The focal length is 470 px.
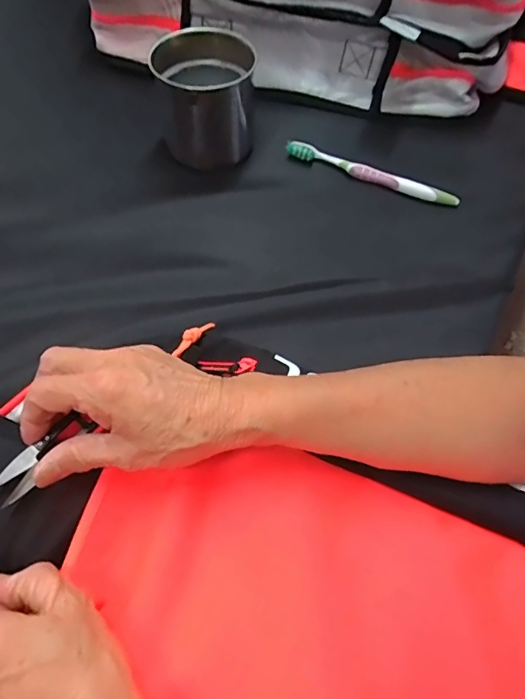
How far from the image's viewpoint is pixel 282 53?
1.820 feet

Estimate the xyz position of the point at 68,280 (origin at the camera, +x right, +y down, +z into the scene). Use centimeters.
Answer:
(-17.9, -6.4, 43.1)

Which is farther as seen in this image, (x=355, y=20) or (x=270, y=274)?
(x=355, y=20)

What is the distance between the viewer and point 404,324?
41.1 cm

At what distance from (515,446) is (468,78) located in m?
0.44

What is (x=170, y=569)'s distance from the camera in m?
0.30

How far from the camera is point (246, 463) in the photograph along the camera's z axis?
318 mm

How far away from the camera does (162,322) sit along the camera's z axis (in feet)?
1.33

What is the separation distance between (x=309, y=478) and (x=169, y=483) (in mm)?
95

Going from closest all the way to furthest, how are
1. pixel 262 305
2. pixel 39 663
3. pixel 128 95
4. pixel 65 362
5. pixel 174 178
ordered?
pixel 39 663
pixel 65 362
pixel 262 305
pixel 174 178
pixel 128 95

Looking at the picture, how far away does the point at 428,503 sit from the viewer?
1.043 ft

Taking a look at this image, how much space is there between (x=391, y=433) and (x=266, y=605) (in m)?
0.14

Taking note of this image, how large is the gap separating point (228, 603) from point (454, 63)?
58.5 cm

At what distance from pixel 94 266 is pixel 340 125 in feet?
1.13

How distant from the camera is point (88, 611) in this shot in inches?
10.01

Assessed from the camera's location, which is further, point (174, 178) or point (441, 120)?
point (441, 120)

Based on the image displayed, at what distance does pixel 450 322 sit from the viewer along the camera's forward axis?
0.42 metres

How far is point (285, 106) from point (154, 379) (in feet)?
1.43

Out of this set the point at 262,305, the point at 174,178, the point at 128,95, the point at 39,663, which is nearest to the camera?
the point at 39,663

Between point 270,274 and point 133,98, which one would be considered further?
point 133,98

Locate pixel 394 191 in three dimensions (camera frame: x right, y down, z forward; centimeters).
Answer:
(13.9, -16.6, 48.9)

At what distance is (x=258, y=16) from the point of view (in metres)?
0.53

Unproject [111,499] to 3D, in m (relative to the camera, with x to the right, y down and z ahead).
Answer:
(-0.099, 0.098, 0.304)
